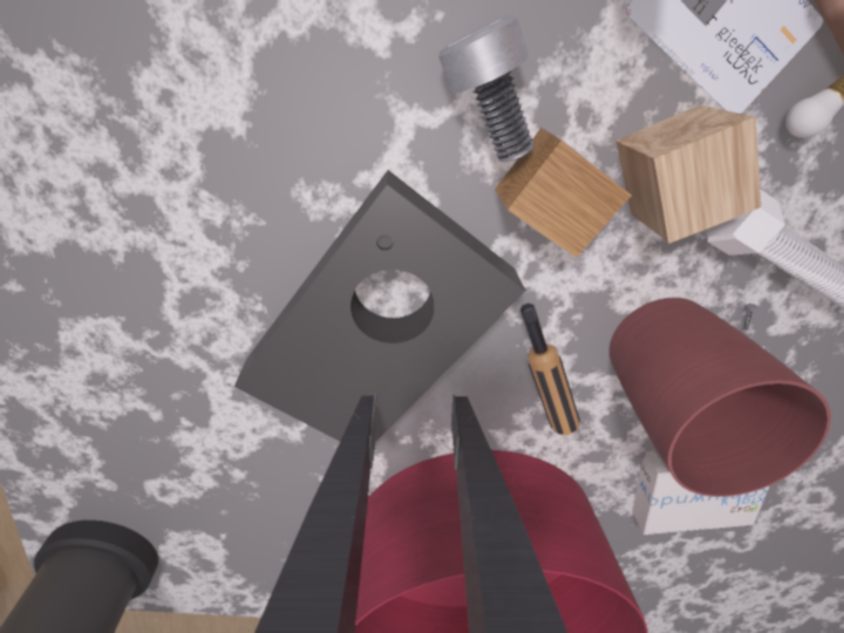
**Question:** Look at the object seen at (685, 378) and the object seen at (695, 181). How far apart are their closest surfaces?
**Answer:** 6.0 cm

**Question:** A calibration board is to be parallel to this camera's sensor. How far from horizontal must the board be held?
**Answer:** 30°

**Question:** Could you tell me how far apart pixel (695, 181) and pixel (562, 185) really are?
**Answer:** 6.2 cm

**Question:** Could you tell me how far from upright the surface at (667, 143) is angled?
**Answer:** 0°

